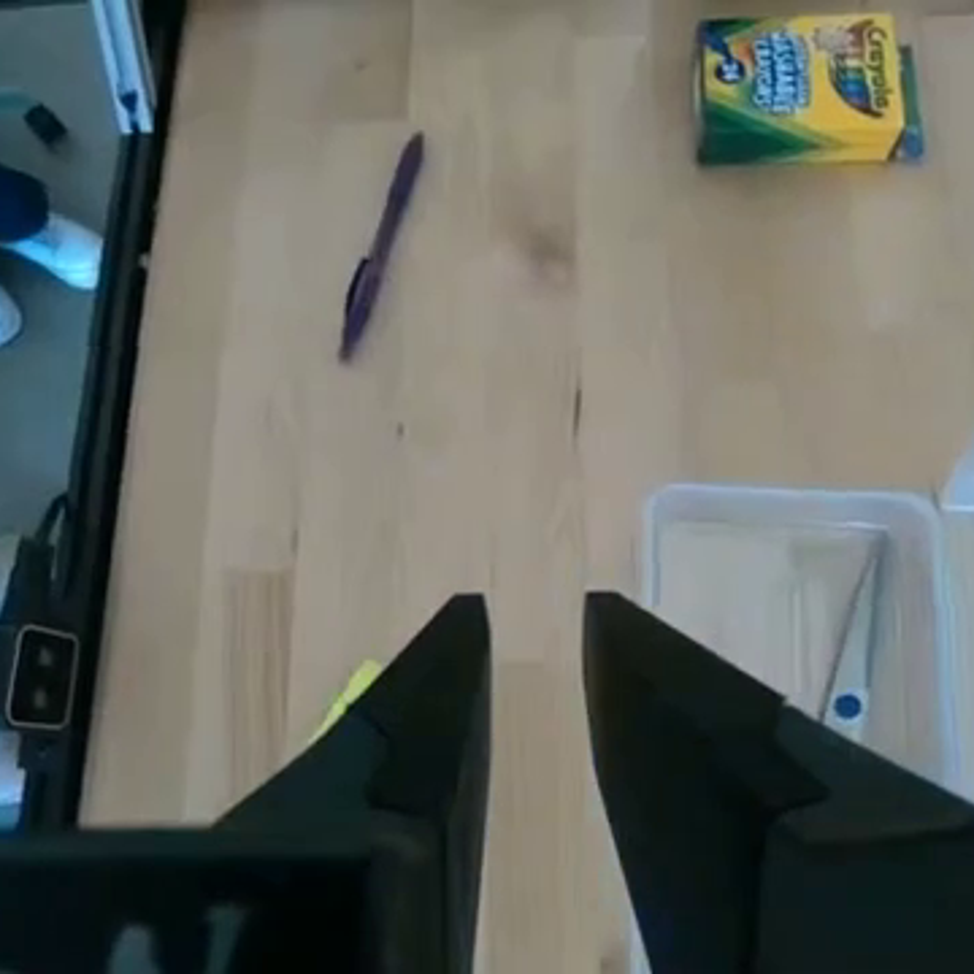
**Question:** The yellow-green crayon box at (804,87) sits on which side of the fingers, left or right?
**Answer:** Right, that's it.

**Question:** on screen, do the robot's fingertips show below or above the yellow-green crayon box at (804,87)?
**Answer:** The robot's fingertips appear below the yellow-green crayon box at (804,87) in the photo.

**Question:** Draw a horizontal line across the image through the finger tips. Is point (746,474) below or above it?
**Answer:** Point (746,474) appears above the finger tips in the image.

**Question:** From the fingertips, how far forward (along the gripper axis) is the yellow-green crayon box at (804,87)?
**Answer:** 15.6 in forward.

